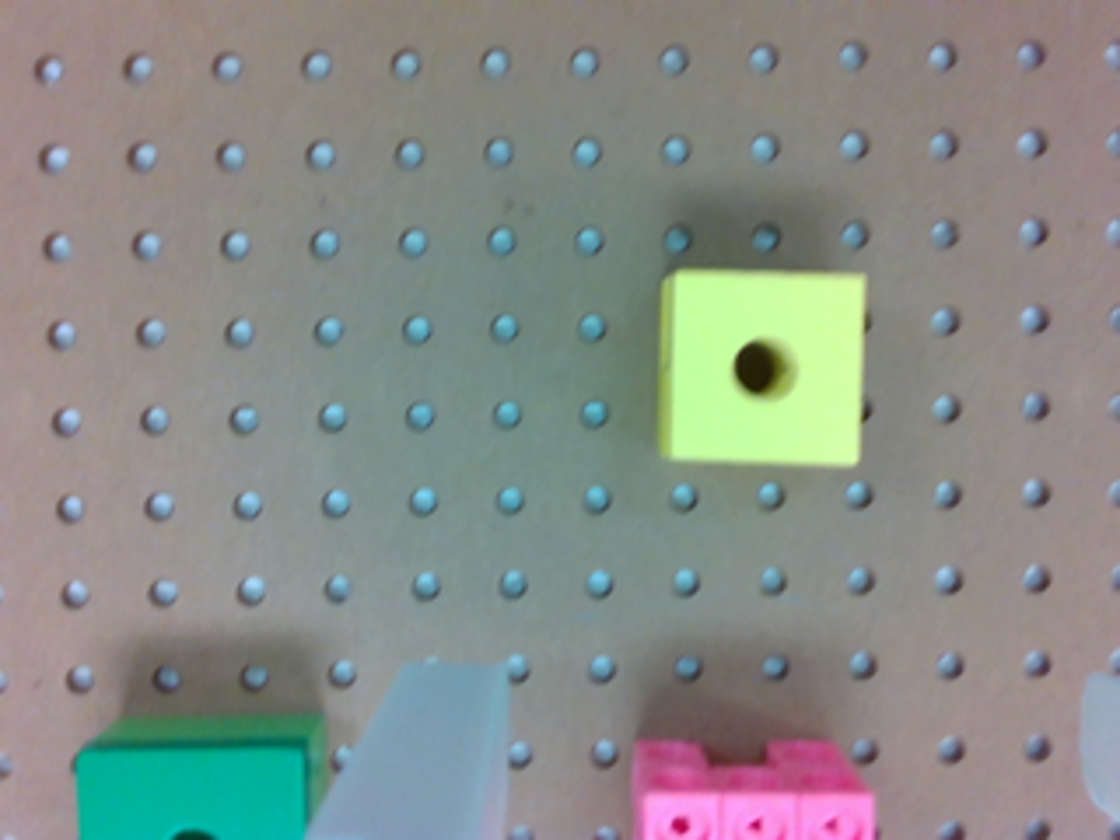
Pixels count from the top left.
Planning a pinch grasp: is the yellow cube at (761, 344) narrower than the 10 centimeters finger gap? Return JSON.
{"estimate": true}
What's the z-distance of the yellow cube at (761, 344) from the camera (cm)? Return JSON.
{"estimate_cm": 29.5}
